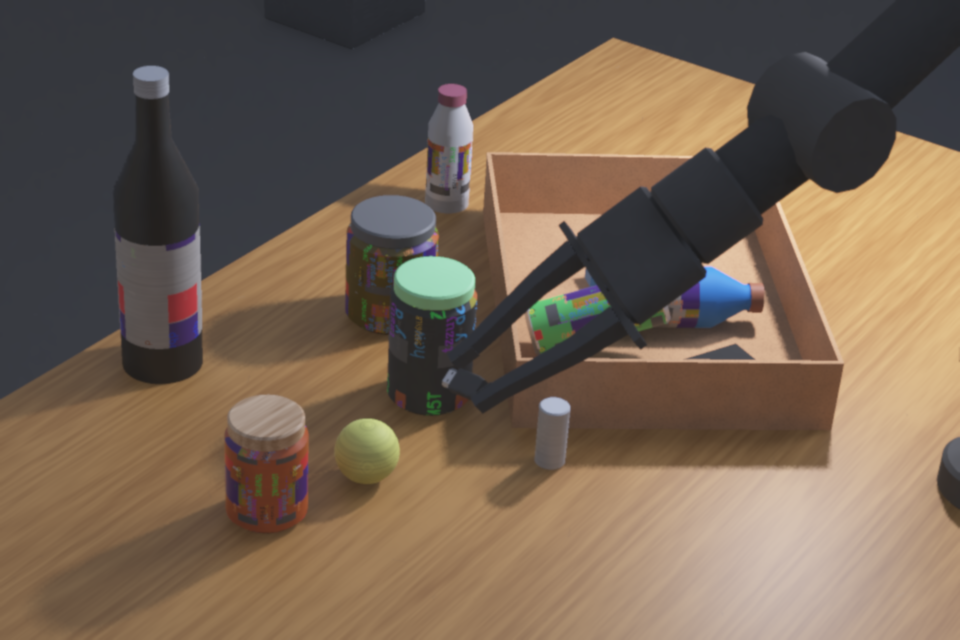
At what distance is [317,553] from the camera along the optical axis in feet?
5.206

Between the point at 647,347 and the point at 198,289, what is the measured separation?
1.454 feet

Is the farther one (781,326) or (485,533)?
(781,326)

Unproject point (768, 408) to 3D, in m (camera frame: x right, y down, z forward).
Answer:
(0.266, 0.082, 1.759)

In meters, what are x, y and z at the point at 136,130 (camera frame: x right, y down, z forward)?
(-0.301, -0.166, 1.670)

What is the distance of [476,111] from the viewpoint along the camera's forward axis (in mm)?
3796

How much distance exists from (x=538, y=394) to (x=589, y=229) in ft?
1.370

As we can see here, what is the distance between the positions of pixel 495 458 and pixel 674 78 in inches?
33.38

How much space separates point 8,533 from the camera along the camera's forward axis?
158.6 cm

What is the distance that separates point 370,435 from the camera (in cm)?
163.9

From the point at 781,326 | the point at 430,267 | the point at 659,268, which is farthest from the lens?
the point at 781,326

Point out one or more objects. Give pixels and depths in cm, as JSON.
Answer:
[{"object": "cylinder", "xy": [552, 433], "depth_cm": 167.8}, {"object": "bottle", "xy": [157, 245], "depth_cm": 169.9}]

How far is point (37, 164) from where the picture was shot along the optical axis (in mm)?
3512

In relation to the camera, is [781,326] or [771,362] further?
[781,326]

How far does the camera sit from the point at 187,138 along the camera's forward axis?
3631 mm

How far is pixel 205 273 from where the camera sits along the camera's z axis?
10.576ft

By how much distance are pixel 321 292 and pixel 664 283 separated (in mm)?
707

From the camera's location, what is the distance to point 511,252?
201.3cm
